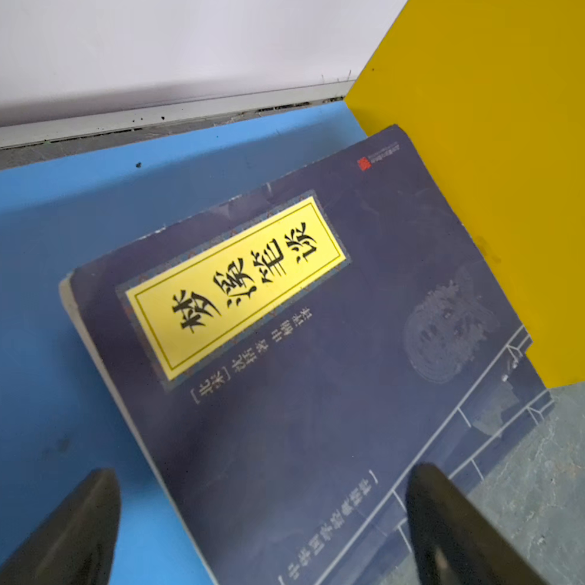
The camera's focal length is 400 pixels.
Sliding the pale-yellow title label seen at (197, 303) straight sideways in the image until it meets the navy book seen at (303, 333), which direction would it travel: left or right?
right
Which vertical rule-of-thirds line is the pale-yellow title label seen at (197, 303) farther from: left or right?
right
